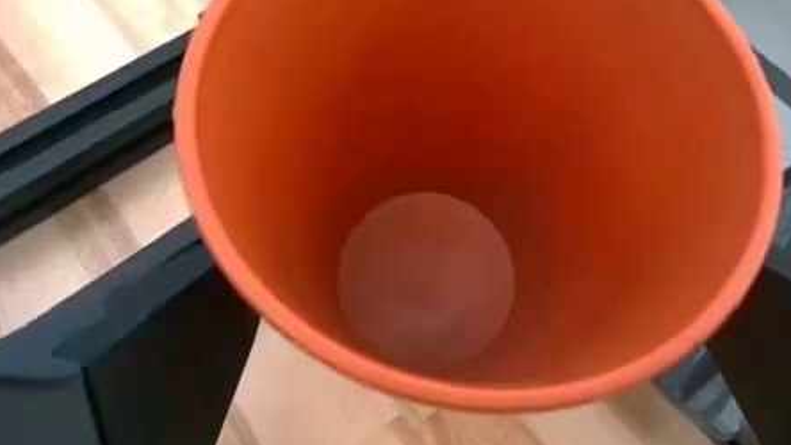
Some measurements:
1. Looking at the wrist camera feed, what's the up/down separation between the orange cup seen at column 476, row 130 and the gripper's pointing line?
Offset is 1.4 centimetres up.
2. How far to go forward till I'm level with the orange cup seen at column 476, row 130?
Estimated 3.1 centimetres.
